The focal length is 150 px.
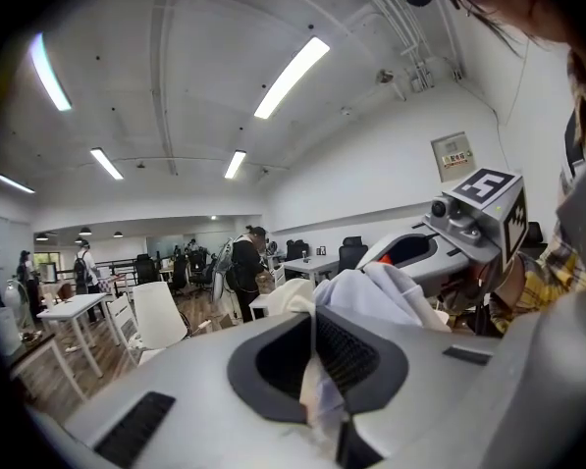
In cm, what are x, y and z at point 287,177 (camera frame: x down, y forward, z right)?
(-147.0, 365.0, -16.9)

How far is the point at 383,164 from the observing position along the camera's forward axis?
5.782 feet

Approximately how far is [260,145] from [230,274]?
2636mm

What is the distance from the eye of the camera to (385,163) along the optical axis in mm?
1737

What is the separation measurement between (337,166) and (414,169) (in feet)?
4.30

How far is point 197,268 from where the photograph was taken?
14.701 ft

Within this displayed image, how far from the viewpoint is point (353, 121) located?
1984 millimetres

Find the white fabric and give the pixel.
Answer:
(379, 289)

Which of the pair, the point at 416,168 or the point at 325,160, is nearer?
the point at 416,168

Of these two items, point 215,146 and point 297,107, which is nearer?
point 297,107

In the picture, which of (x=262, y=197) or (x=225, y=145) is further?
(x=262, y=197)

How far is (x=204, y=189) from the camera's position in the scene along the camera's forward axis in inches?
152.17

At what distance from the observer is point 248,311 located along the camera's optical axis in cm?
178.6

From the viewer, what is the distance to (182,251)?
4247mm

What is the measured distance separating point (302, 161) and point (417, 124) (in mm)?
2341

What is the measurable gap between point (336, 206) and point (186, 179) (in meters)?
4.01

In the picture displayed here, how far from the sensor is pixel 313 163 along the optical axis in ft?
9.39

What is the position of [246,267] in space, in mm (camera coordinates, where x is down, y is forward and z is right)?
(383, 1695, -544)
